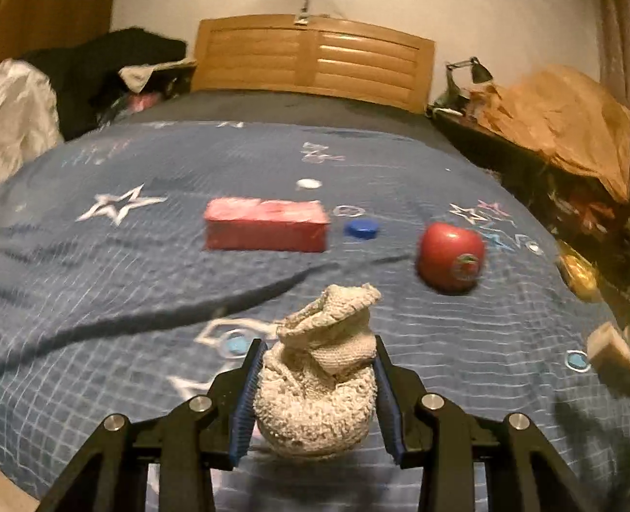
distance from camera to the red rectangular box?
Answer:
0.314 m.
Does the photo show a blue bottle cap? (yes/no)
Answer:
Yes.
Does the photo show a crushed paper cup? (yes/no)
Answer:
No.
how far away is pixel (452, 478) from the camera in this shot
Answer:
0.045 m.
